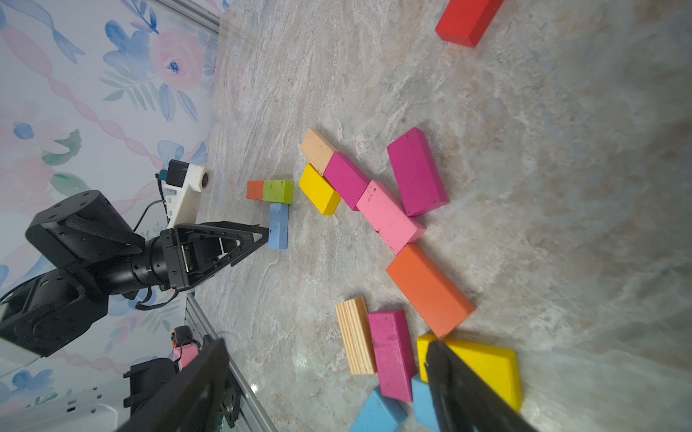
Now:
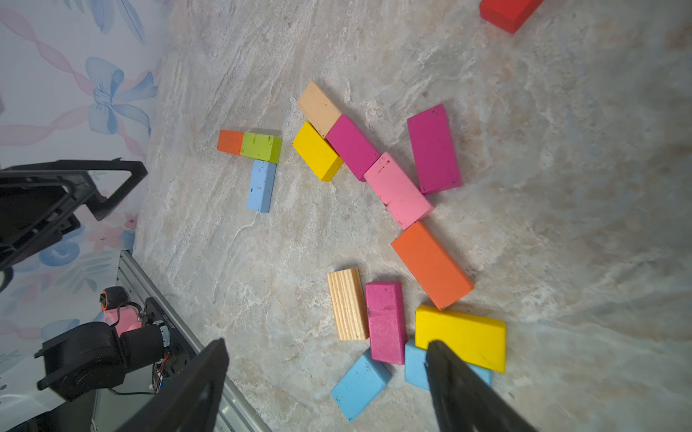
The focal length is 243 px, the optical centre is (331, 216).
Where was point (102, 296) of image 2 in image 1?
[172, 335]
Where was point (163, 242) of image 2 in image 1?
[214, 284]
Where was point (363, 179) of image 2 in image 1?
[357, 209]
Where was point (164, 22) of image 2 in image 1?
[211, 102]
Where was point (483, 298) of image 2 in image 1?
[487, 324]
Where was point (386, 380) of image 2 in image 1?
[399, 420]
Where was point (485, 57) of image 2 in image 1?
[453, 75]
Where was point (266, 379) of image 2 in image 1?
[297, 416]
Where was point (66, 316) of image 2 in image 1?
[147, 354]
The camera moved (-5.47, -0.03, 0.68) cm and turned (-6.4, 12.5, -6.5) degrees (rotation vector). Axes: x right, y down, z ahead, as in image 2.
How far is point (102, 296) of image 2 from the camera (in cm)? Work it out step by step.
Same point in image 1: (172, 335)
Lens distortion: small, but non-square pixels can throw off triangulation
Depth by eye ≈ 56.2 cm
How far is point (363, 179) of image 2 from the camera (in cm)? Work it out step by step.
Same point in image 1: (357, 209)
Lens distortion: small
Corrected for the turn = (357, 209) rotated by (6.4, -12.5, 6.5) degrees = (306, 182)
Shift in x = 306 − 363 = -57 px
Pixels from centre = 306 − 331 = -25 px
Depth = (focal length × move right − pixels from centre × move ahead) / shift = (243 × (-5.47) − (-25) × 0.68) / (-57) = (-1329.21 − (-17)) / (-57) = -1312.21 / (-57) = 23.0 cm
